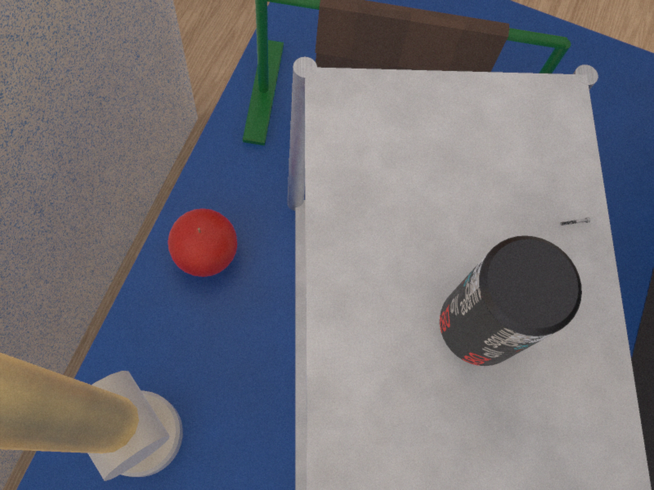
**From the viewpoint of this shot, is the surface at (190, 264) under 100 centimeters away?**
yes

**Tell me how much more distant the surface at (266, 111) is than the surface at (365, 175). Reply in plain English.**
Along the depth axis, the surface at (266, 111) lies beyond the surface at (365, 175) by 35.5 centimeters.

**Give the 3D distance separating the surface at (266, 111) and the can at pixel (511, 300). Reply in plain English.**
Straight-line distance, the surface at (266, 111) to the can at pixel (511, 300): 58.8 centimeters.

